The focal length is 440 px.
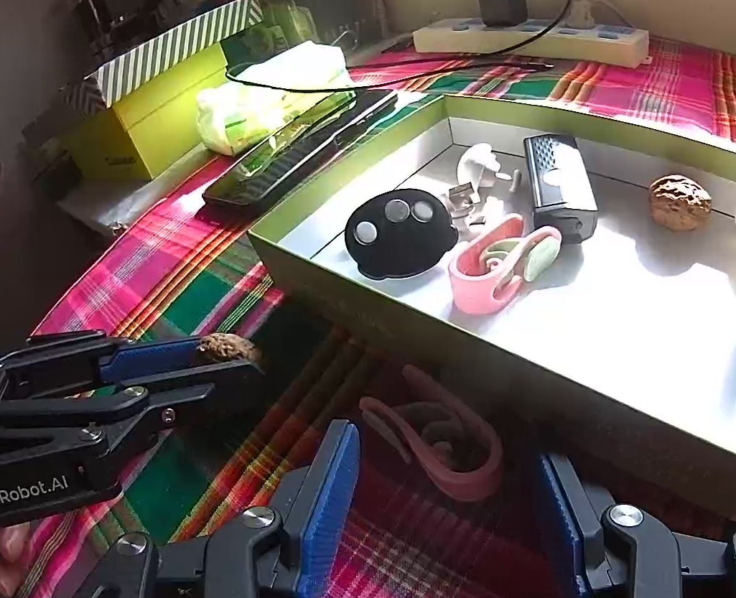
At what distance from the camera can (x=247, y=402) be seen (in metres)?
0.15

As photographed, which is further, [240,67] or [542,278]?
[240,67]

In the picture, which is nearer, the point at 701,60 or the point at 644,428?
the point at 644,428

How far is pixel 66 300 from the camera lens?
0.30m

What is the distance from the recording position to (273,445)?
15.4 cm

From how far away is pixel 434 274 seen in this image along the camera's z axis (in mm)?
185

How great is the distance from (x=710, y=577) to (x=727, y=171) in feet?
0.59

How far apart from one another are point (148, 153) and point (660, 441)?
47.4 centimetres

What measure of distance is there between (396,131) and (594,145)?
105 millimetres

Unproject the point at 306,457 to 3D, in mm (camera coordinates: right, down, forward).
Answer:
(-23, 55, 147)

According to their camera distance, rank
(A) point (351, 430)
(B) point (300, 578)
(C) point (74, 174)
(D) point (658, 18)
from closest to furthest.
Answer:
(B) point (300, 578) → (A) point (351, 430) → (D) point (658, 18) → (C) point (74, 174)

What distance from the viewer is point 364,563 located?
0.12m

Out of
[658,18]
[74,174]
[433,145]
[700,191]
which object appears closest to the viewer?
[700,191]

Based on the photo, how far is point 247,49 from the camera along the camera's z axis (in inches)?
21.46

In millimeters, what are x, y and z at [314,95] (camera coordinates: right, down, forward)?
(-52, -179, 361)

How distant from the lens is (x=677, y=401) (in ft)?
0.37

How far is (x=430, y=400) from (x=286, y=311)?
0.09 metres

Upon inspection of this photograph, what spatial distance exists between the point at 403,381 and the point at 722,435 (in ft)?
0.37

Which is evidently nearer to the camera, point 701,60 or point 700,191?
point 700,191

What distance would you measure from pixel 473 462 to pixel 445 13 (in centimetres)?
60.9

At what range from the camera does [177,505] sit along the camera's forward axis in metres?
0.15

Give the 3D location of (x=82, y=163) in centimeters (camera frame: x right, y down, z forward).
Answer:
(-41.1, -19.2, 51.0)

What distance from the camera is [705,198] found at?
5.59 inches
